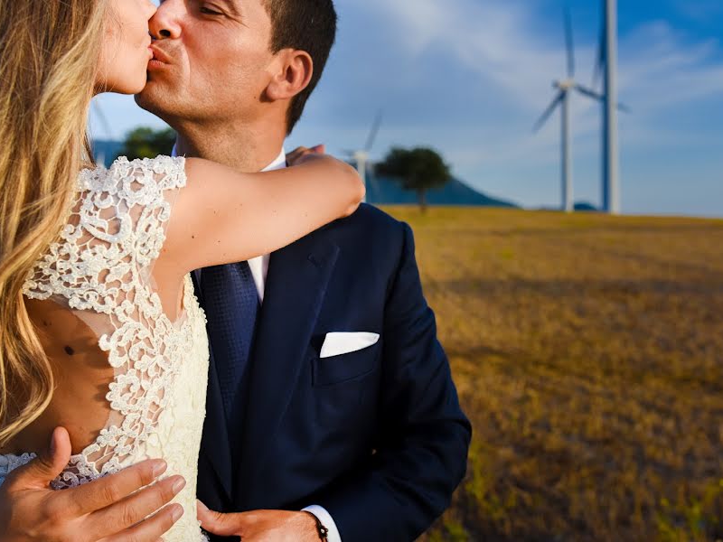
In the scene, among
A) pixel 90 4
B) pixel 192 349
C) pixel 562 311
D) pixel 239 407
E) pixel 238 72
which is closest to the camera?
pixel 90 4

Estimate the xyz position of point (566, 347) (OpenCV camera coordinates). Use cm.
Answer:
(404, 151, 1338)

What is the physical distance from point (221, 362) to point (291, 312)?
0.33 metres

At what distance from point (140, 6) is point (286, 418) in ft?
5.06

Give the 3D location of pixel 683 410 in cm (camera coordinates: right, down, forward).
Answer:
(455, 197, 962)

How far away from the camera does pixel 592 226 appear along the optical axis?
60.5 m

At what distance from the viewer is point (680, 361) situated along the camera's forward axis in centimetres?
1224

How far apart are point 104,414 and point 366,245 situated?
1.35 metres

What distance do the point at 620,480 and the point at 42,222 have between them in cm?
713

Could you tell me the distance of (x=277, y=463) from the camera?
250 cm

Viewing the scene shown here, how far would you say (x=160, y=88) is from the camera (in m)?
2.87

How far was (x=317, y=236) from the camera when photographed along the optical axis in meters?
2.85

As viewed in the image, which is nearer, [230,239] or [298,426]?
[230,239]

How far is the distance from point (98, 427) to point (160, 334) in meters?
0.32

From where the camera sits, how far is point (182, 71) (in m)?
2.88

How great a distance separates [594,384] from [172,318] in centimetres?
999

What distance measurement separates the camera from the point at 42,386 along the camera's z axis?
185 centimetres

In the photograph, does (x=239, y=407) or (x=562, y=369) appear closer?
(x=239, y=407)

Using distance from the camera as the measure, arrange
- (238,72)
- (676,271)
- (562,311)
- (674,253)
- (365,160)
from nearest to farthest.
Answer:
(238,72) < (562,311) < (676,271) < (674,253) < (365,160)

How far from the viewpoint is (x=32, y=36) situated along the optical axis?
1.70 m

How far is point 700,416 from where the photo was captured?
30.8 ft

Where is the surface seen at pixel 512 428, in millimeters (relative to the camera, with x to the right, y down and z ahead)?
(2002, 2088, 8958)

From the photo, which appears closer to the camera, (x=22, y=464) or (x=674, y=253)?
(x=22, y=464)
